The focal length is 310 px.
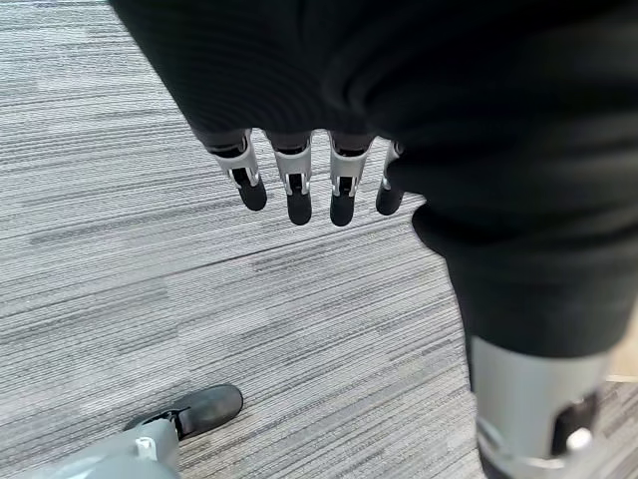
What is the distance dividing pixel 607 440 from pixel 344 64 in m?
1.07

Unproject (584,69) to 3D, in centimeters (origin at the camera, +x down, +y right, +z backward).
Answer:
(-2.2, 3.0, -3.6)

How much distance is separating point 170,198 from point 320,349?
0.38 meters

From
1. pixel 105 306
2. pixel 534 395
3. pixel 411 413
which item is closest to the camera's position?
pixel 534 395

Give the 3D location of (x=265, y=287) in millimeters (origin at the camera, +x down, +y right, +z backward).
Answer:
(55, -109, -566)

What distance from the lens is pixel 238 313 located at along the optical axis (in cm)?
54.4

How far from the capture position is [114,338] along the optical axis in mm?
485

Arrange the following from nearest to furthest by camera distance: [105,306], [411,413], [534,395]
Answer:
[534,395] < [105,306] < [411,413]

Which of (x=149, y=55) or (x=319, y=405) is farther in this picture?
(x=319, y=405)

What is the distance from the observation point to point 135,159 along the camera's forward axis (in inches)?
21.86

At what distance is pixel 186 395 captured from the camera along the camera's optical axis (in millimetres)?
493

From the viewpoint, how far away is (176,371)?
49.9 centimetres

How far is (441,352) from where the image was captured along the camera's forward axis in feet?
2.11

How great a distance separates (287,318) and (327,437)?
0.22m

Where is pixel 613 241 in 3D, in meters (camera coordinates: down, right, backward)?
(-0.002, 0.042, -0.046)

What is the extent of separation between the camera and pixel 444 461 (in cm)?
59.9

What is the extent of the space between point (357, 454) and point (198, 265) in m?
0.43

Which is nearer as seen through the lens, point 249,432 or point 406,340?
point 249,432

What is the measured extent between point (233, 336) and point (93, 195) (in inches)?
13.14

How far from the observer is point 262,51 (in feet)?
0.20

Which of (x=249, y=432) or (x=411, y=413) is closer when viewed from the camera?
(x=249, y=432)

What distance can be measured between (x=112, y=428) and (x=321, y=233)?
17.93 inches

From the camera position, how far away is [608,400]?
0.77 meters
